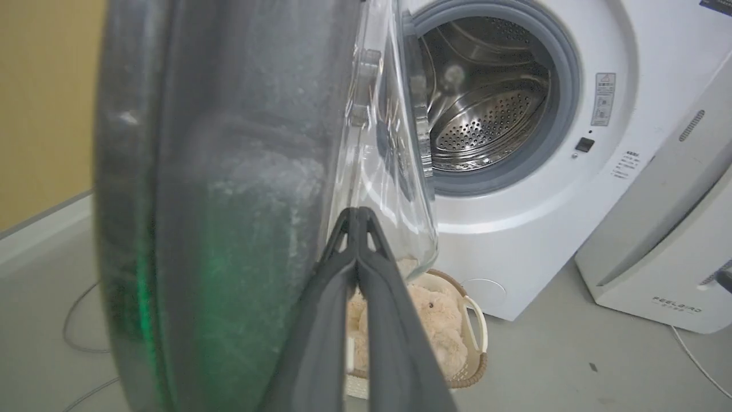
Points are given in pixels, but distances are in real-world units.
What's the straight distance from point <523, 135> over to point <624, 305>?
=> ~0.716 m.
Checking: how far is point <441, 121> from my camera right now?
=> ~0.522 m.
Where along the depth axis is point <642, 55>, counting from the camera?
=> ~0.358 m.
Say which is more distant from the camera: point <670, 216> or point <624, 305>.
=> Point <624, 305>.
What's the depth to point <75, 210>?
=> ~0.730 m.
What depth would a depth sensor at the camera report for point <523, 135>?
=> ~0.489 m.
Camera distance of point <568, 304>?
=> ~0.802 m.
